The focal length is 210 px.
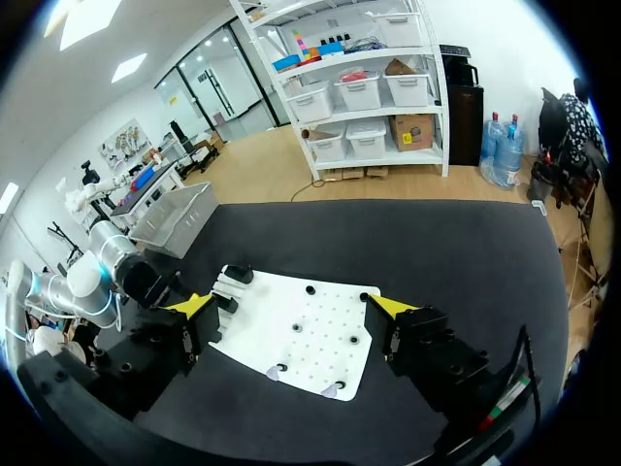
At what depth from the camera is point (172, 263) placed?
49.3 centimetres

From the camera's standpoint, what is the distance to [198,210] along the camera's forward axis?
1.740 ft

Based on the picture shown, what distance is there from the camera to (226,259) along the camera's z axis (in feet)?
1.381

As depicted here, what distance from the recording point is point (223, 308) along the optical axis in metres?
0.306

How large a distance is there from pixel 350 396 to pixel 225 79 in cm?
432.5

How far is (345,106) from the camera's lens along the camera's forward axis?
1313mm

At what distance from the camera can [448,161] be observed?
1315mm

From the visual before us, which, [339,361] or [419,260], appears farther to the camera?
[419,260]

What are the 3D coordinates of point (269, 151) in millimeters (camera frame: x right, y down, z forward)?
(-413, -1056, 2755)

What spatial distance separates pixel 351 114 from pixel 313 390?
1.463 meters

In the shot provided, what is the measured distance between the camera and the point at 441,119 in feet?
3.646

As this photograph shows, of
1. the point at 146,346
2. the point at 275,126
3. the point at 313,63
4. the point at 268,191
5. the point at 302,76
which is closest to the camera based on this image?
the point at 146,346

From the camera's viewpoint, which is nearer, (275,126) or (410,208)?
(410,208)

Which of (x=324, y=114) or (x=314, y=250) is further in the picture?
(x=324, y=114)

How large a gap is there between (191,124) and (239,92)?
62.81 inches

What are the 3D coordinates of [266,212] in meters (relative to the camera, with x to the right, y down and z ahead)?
(-0.076, -0.034, 0.481)

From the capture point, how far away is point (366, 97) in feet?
3.588

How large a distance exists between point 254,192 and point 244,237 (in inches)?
68.58

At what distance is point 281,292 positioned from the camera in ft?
1.014

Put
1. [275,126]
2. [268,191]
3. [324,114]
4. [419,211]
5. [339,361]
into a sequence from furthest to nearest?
[275,126]
[268,191]
[324,114]
[419,211]
[339,361]

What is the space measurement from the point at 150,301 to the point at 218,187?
8.302 feet

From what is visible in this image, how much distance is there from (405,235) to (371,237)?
0.058 m

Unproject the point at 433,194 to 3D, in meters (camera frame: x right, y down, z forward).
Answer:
(0.976, -0.232, 1.247)
